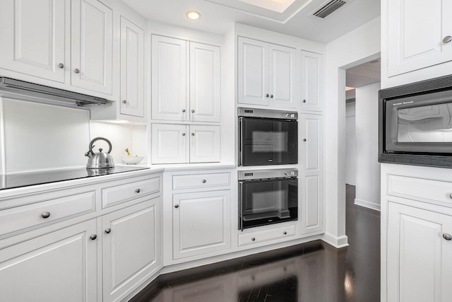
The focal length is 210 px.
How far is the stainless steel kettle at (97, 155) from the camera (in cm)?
185.4
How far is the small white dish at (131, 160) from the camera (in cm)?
217.4
